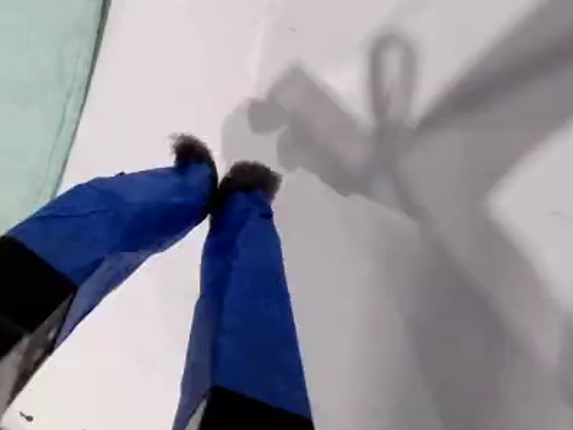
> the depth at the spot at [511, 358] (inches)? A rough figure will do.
Approximately 7 in.
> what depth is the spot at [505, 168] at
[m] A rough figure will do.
I'd estimate 0.16 m.
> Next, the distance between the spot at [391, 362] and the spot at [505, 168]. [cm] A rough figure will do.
About 6 cm.
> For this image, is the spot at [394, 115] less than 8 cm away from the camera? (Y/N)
N
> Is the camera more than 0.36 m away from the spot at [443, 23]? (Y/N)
N
